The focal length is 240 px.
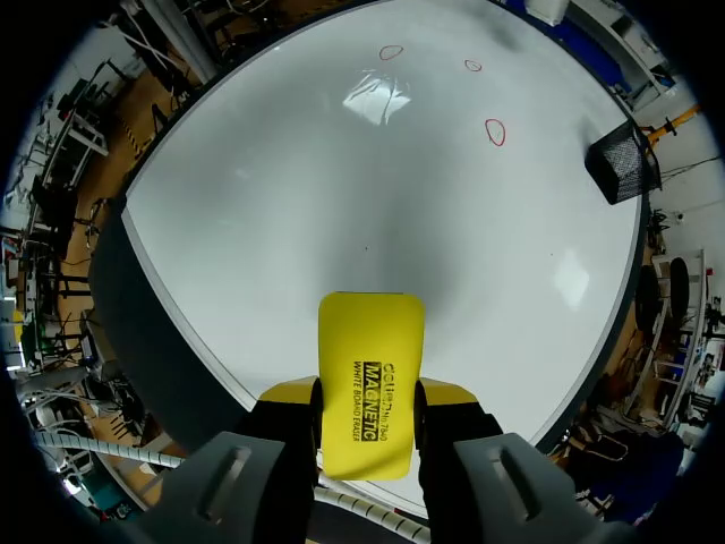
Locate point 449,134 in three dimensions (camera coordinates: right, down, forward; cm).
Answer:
(7.5, -13.3, 18.4)

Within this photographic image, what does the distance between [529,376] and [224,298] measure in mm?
285

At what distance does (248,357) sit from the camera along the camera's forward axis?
174 mm

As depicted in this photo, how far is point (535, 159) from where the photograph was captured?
0.603 ft

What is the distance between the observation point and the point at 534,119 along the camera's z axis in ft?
0.613

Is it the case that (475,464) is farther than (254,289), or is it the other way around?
(254,289)

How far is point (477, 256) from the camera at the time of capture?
0.179 metres

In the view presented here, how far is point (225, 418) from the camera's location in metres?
0.169

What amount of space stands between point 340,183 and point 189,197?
15.8 cm

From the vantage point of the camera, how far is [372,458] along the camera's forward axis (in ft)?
0.308

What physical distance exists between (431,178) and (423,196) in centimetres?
1.9

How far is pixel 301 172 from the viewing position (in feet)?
0.598

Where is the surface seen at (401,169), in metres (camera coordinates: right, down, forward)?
(0.027, -0.089, 0.182)

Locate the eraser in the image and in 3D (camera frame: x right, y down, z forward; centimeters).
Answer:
(370, 384), at (0.1, 4.7, 9.8)

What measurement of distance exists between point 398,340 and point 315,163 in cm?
15.9

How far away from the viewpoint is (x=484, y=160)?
0.183 metres

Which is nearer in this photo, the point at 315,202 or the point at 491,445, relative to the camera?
the point at 491,445
